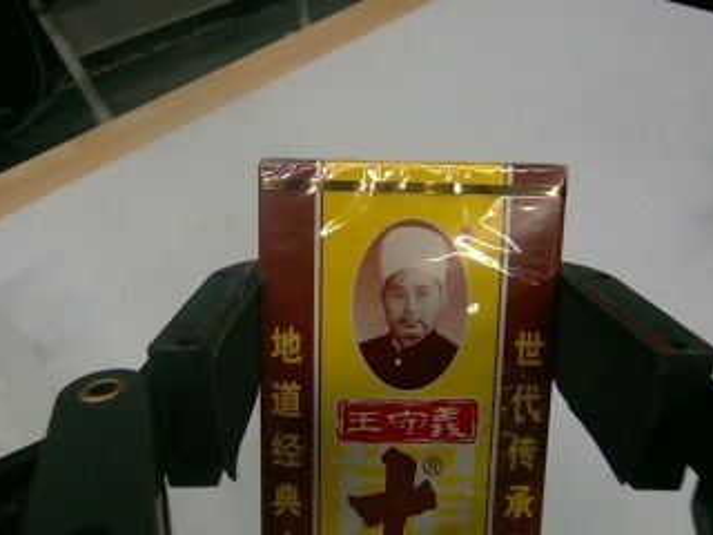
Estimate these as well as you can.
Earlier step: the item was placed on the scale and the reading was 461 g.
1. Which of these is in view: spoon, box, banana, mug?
Box
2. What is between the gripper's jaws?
A yellow and brown-red box
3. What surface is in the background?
A white tabletop with a wooden edge
4. Calculate the distance from the red-and-yellow box near x=411, y=360 to the worktop near x=669, y=134.
30.5 centimetres
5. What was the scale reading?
The scale reading was 461 g.
